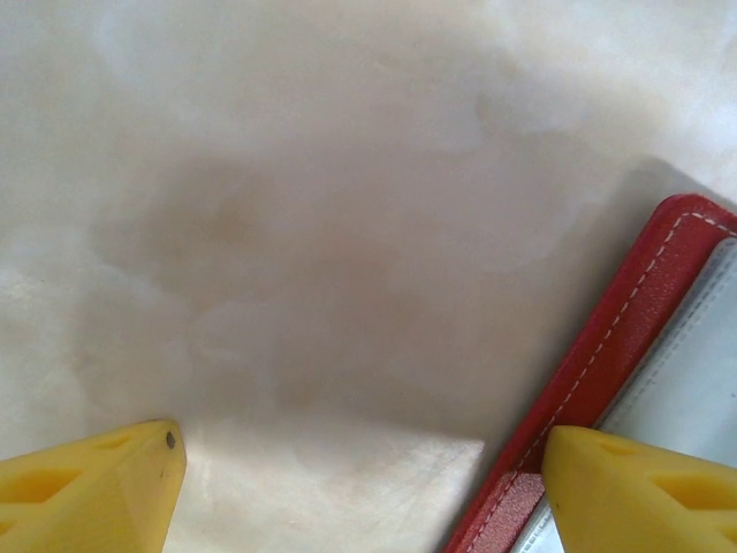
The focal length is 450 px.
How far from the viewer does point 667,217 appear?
7.8 cm

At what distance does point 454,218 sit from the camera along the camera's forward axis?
0.086m

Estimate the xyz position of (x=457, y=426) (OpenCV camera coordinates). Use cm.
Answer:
(2.1, 3.1, 9.7)

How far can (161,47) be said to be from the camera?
76 millimetres

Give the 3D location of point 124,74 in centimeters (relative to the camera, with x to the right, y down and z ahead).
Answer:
(-4.0, -3.5, 7.7)

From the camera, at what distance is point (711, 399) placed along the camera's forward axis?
0.285ft

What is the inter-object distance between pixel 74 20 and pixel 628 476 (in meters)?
0.115

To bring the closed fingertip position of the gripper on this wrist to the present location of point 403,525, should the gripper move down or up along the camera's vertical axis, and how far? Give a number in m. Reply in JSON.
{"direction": "down", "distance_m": 0.022}

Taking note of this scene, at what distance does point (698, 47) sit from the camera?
80 millimetres

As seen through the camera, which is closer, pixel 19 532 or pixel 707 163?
pixel 19 532

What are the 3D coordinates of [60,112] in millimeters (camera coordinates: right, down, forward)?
(-52, -29, 78)

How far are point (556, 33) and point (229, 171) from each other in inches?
2.46

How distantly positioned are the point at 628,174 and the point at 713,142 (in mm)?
17

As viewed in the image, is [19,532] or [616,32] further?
[616,32]

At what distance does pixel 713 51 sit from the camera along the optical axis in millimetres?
80

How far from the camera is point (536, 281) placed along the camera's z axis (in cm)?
8.9

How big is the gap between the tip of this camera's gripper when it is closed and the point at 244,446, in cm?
2.6

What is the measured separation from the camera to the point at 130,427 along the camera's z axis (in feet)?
0.280

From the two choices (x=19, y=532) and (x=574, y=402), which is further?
(x=574, y=402)

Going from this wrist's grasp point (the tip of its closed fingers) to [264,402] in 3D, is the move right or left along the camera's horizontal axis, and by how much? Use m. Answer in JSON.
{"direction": "left", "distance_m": 0.021}

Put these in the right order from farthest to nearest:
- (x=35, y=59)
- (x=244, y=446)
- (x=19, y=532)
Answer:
1. (x=244, y=446)
2. (x=35, y=59)
3. (x=19, y=532)

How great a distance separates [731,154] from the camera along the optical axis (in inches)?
3.34

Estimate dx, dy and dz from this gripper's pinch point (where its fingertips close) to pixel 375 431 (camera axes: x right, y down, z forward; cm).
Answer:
(0.2, -0.2, 0.3)

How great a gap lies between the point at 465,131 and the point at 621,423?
0.065 metres

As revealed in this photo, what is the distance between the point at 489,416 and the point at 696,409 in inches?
1.54

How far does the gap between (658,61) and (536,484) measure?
0.085 m

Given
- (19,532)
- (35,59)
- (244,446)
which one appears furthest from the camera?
(244,446)
